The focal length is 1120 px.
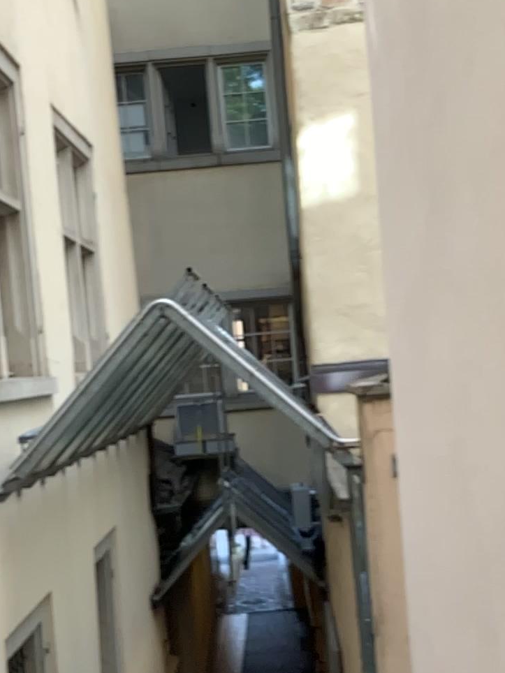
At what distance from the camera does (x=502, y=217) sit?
6.23ft

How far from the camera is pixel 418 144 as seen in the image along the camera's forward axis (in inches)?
110

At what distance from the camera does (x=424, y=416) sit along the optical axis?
9.59ft

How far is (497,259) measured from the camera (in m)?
1.96

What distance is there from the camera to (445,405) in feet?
8.55

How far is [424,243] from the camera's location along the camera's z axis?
2.76 meters
